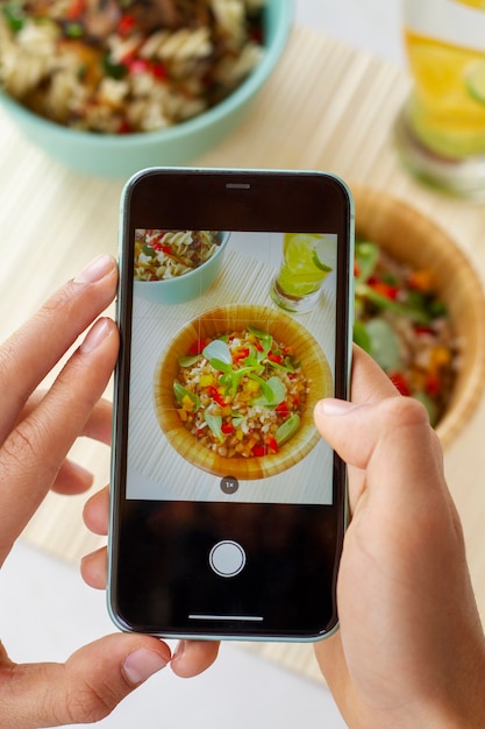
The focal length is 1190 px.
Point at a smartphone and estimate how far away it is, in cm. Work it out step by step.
Position in the image: (230, 402)
Opposite edges: (220, 636), (237, 171)
Size in the image = √((237 - 220)² + (636 - 171)²) = 465 px
Actual size ≈ 14.9 cm
Depth = focal length · actual size / size in the image = 1190 · 14.9 / 465 = 38.1 cm
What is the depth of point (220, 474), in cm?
38.0
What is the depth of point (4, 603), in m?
0.505
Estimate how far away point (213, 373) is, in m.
0.382
